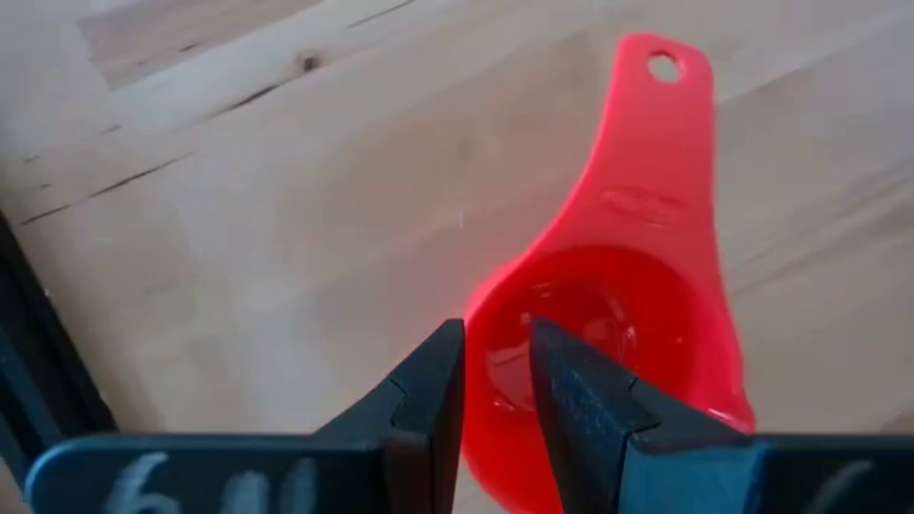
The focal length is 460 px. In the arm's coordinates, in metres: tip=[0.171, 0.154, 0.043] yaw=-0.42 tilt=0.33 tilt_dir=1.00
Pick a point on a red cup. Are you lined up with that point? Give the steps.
Red cup: at (617, 273)
Where the gripper would land: (480, 310)
Error right in the image ~ 0.034 m
Error up in the image ~ 0.015 m
Image right, in the arm's axes = (cos(yaw), sin(yaw)) = (cos(-0.42), sin(-0.42)) = (0.913, -0.408)
Image up, in the arm's axes = (-sin(yaw), cos(yaw)) = (0.408, 0.913)
Move = error right * image right + error up * image up = 0.034 * (0.913, -0.408) + 0.015 * (0.408, 0.913) = (0.037, 0.000) m
Goal = tip + move = (0.171, 0.154) + (0.037, 0.000) = (0.208, 0.154) m
Length of the move = sqrt(0.037**2 + 0.000**2) = 0.037 m
Lined up (within 0.02 m)? 0.037 >= 0.02, so no
